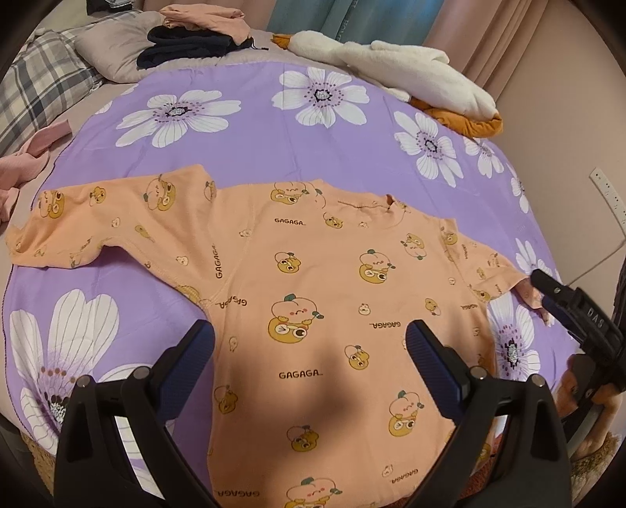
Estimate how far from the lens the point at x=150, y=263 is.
16.2 centimeters
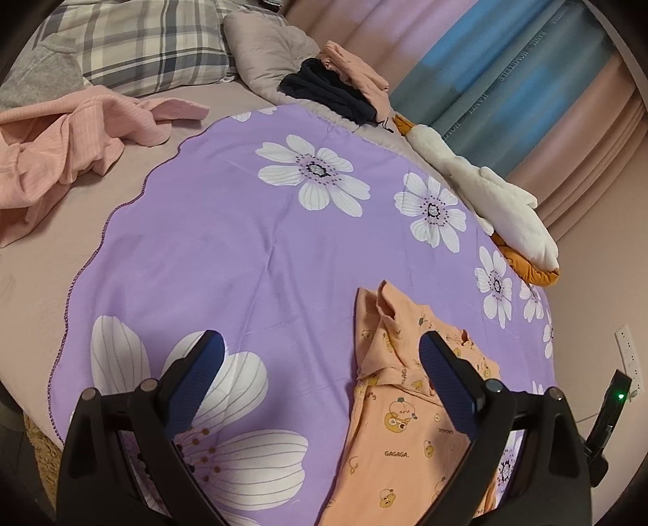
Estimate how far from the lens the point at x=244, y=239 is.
27.7 centimeters
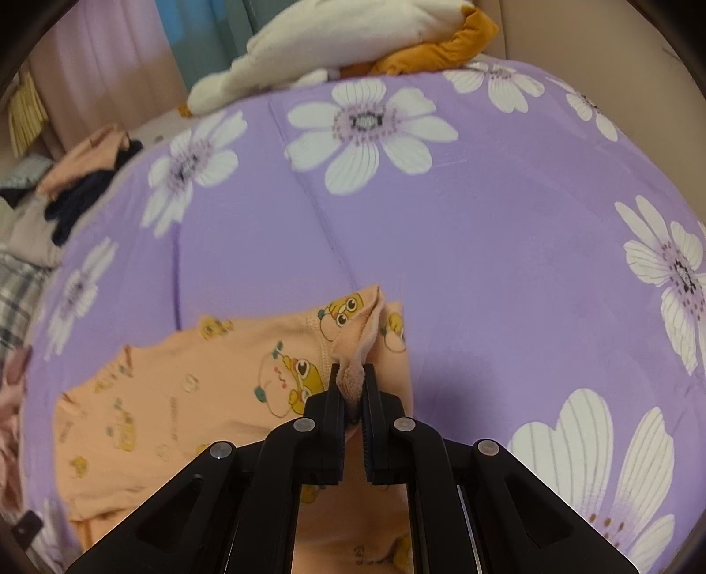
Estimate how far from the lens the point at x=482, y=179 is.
23.9 centimeters
